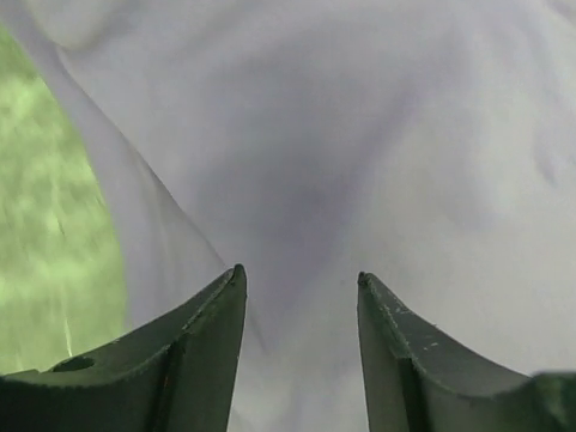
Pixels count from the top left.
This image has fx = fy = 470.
Need the farther of the spot at column 317, row 40 and the spot at column 218, row 306 from the camera.
=> The farther one is the spot at column 317, row 40.
Is the spot at column 165, row 273 at less than 0.12 metres from the camera?
=> No
i need the depth for the spot at column 361, row 265
Report lengths in m.
=> Somewhere near 0.22 metres.
Estimate depth: the spot at column 278, row 133. Report lengths in m.
=> The depth is 0.21 metres.
At what distance from the camera does the spot at column 504, row 89 appear (m)?
=> Close to 0.21 metres.
Where along the depth axis is the spot at column 510, row 133, counting from the camera (m)?
=> It's 0.21 metres away.
If you measured straight from the spot at column 218, row 306 to the spot at column 510, row 133 with a ruler, what would you get (m)?
=> I'd say 0.17 metres.
